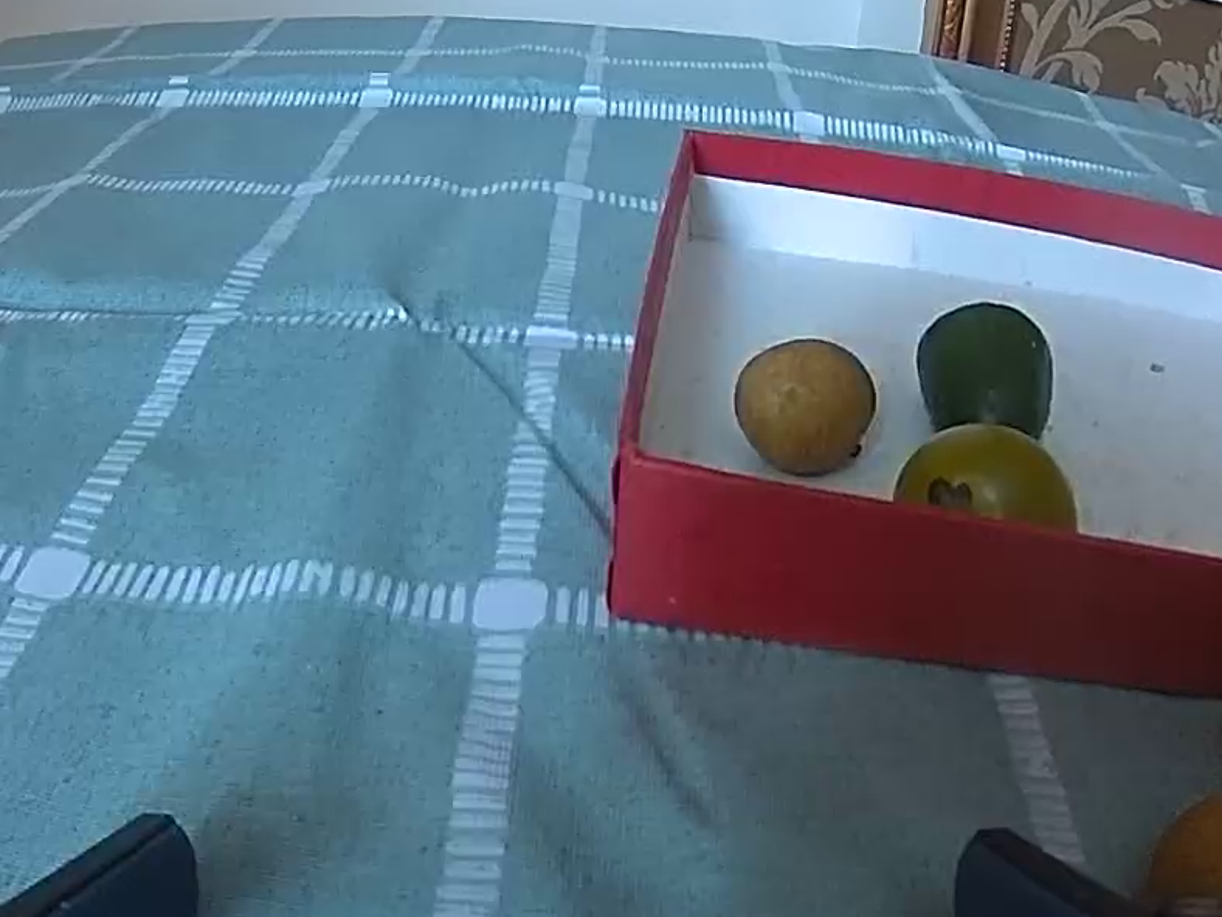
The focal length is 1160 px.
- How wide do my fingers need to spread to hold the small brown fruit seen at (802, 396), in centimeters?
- Approximately 3cm
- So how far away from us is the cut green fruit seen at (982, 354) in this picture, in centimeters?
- Approximately 23cm
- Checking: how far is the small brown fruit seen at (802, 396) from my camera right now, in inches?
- Approximately 9in
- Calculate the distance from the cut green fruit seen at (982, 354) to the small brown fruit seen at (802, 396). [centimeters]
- Approximately 4cm
